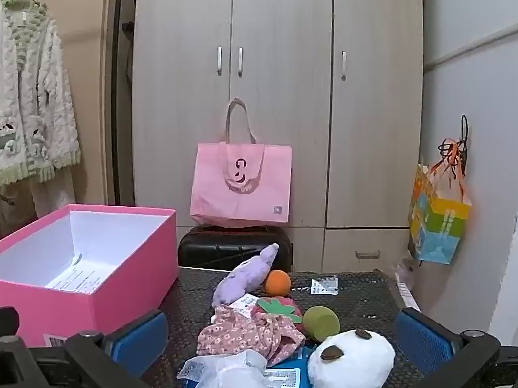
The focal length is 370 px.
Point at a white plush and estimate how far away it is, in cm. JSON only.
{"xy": [347, 379], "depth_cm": 30.6}
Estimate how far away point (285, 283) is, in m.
0.527
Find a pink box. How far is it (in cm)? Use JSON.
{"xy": [82, 267], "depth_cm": 57.4}
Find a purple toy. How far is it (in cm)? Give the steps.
Pixel: (251, 272)
Opposite edges: (212, 300), (275, 257)
Apparent size = √((275 - 212)² + (300 - 257)²) = 76 px
Physical size ≈ 10.6 cm
Depth = focal length · physical size / apparent size = 370 · 10.6 / 76 = 51.6 cm
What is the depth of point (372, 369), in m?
0.310
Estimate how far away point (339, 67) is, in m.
1.193
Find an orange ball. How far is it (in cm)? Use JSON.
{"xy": [278, 283], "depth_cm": 52.3}
